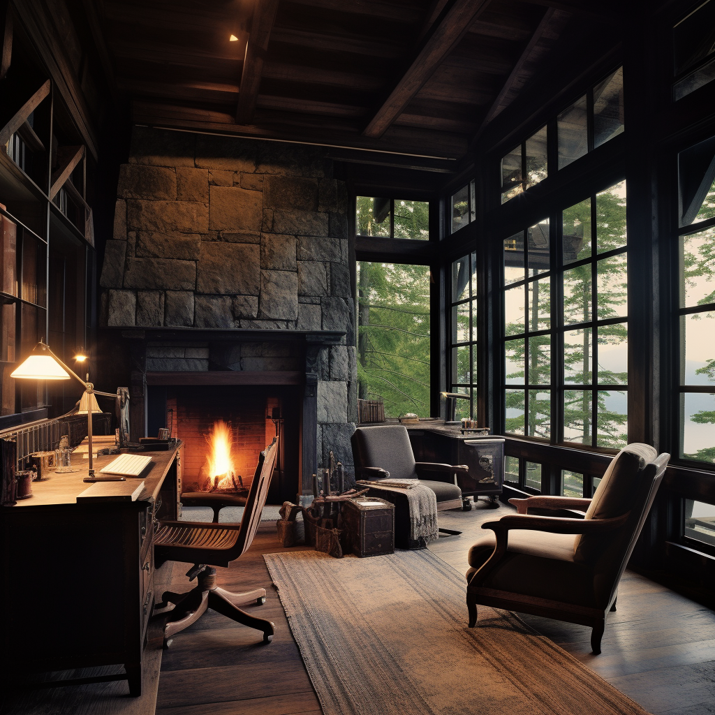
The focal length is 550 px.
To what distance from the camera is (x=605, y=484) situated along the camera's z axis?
9.09 ft

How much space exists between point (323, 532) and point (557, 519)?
79.0 inches

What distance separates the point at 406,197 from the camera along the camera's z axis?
6.71 metres

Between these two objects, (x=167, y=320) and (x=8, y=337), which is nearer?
(x=8, y=337)

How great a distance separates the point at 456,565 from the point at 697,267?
8.33ft

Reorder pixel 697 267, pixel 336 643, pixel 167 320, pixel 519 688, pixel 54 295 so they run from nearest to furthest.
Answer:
pixel 519 688, pixel 336 643, pixel 697 267, pixel 54 295, pixel 167 320

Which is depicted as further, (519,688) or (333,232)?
(333,232)

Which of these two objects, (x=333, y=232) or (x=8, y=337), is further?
(x=333, y=232)

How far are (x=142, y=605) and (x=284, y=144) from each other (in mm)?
4729

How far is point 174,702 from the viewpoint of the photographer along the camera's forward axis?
223cm

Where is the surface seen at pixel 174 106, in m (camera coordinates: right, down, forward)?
(-1.73, -2.37, 5.23)

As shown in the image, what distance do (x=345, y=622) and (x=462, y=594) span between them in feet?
2.64

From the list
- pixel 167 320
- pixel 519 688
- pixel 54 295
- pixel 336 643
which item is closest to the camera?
pixel 519 688

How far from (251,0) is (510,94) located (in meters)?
2.69

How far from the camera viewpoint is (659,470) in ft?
8.93

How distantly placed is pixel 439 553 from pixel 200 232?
3.70m

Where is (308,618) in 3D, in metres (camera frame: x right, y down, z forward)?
(-0.26, 1.42, 3.01)

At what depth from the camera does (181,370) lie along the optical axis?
543 cm

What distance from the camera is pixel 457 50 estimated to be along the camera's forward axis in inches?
185

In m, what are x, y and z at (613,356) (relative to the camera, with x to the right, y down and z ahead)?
(1.94, -0.01, 4.20)

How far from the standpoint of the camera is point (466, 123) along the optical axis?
5.74 m

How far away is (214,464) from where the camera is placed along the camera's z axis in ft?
19.3

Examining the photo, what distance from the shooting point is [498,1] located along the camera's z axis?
4.20m
